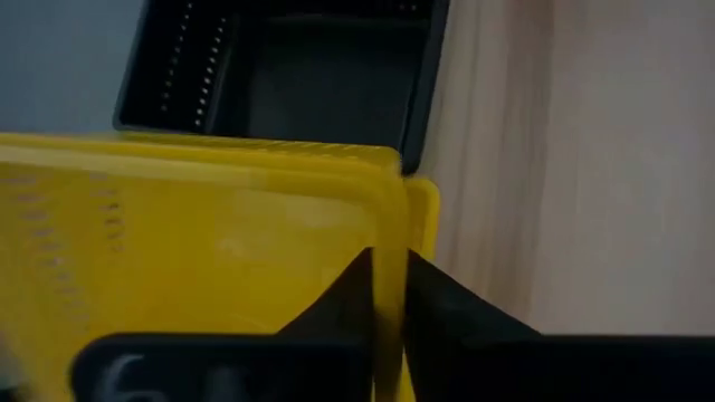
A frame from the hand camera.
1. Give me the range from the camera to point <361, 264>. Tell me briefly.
Point <361, 264> sits about 90 mm away.
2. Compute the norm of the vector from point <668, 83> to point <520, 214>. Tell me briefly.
About 119 mm.
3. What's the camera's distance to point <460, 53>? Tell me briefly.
Point <460, 53> sits about 250 mm away.
